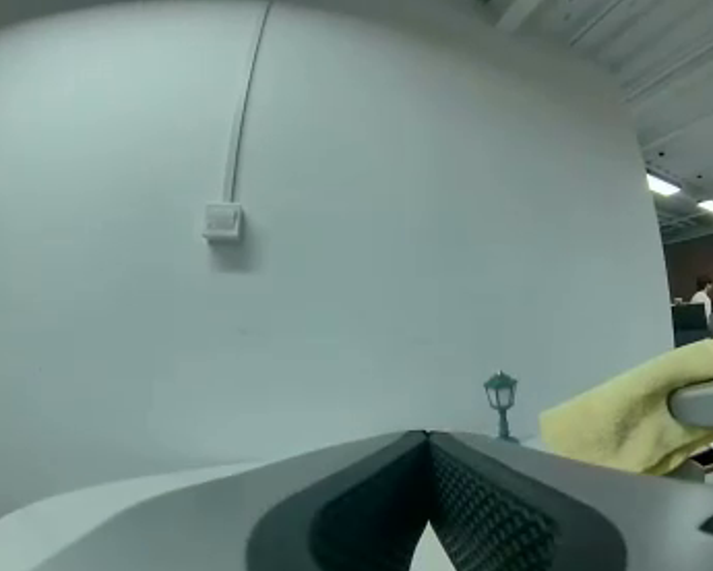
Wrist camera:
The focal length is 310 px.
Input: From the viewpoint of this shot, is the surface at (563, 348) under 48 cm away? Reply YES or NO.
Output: NO
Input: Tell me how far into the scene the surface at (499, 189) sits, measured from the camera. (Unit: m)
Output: 0.945 m
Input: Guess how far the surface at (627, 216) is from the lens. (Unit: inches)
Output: 42.7 in
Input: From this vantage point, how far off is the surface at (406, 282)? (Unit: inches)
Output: 33.2 in
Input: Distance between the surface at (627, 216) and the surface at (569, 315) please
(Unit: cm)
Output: 67.3 cm
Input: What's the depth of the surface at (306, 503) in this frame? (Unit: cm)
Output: 6.7 cm
